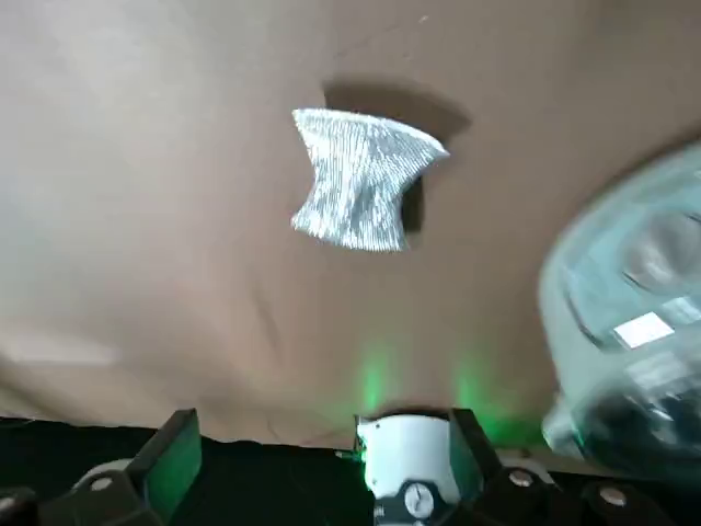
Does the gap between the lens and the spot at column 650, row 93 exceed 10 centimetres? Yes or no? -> yes
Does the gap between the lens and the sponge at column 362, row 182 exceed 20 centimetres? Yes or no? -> yes
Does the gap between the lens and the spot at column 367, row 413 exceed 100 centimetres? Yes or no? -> no
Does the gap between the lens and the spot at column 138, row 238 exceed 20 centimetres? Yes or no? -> yes
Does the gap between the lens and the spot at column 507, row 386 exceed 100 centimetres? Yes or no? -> no
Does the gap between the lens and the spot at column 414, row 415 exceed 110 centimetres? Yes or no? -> no
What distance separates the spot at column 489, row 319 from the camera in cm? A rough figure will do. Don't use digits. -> forty-two centimetres
